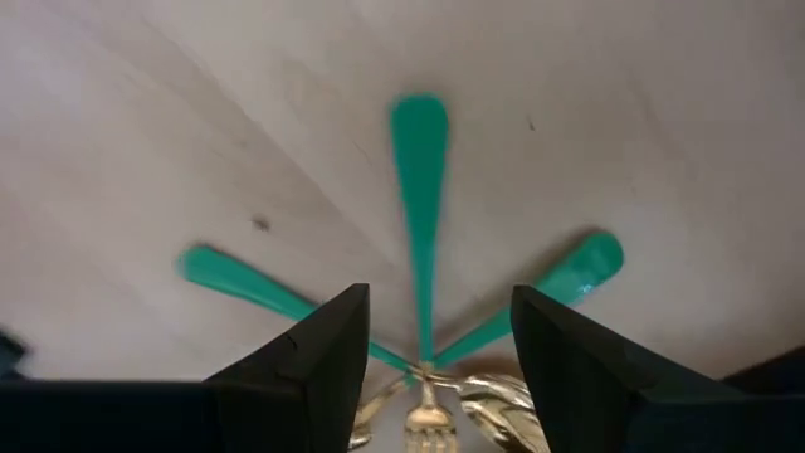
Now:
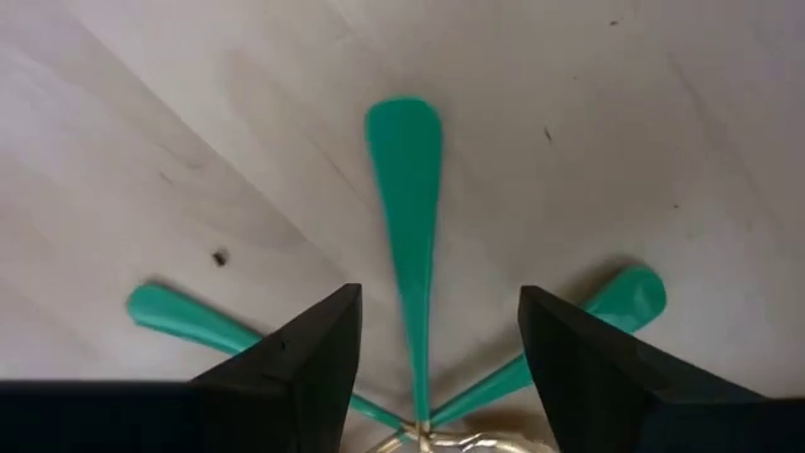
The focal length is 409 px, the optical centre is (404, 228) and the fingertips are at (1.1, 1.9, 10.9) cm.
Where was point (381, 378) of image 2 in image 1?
[394, 329]
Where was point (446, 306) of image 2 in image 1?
[448, 266]
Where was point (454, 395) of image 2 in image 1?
[452, 342]
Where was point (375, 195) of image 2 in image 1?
[393, 172]
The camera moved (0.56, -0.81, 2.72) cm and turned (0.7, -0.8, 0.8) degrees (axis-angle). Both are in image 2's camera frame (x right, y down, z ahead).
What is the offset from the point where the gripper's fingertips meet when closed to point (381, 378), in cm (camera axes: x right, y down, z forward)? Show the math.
Same point in image 1: (394, 329)
Lens distortion: small
Corrected for the turn = (394, 329) rotated by (-0.7, 0.8, -0.8) degrees = (401, 334)
Shift in y = 334 - 378 = -44 px
Pixels from centre = 334 - 228 = 106 px
Depth = (focal length · move down - pixels from centre · move ahead) / shift = (409 · (-0.81) - 106 · 2.72) / (-44) = (-331.29 - 288.32) / (-44) = -619.61 / (-44) = 14.1 cm
Right of the camera = (x - centre x) · depth / focal length = (381 - 404) · 14.1 / 409 = -0.8 cm
Down from the camera = (y - centre y) · depth / focal length = (378 - 228) · 14.1 / 409 = 5.2 cm
From the fingertips = (right, down, depth) - fingertips = (-0.8, 5.2, 14.1) - (1.1, 1.9, 10.9) = (-1.9, 3.3, 3.2) cm
Would the fingertips close on that exact spot? no
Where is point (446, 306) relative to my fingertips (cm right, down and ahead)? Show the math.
Same point in image 1: (448, 266)
Lens distortion: small
Corrected for the turn = (448, 266) rotated by (-0.7, 0.8, -0.8) degrees = (454, 270)
Shift in y = 270 - 306 = -36 px
Pixels from centre = 270 - 228 = 42 px
Depth = (focal length · move down - pixels from centre · move ahead) / shift = (409 · (-0.81) - 42 · 2.72) / (-36) = (-331.29 - 114.24) / (-36) = -445.53 / (-36) = 12.4 cm
Right of the camera = (x - centre x) · depth / focal length = (446 - 404) · 12.4 / 409 = 1.3 cm
Down from the camera = (y - centre y) · depth / focal length = (306 - 228) · 12.4 / 409 = 2.4 cm
From the fingertips = (right, down, depth) - fingertips = (1.3, 2.4, 12.4) - (1.1, 1.9, 10.9) = (0.2, 0.5, 1.5) cm
Would the fingertips close on that exact spot? maybe
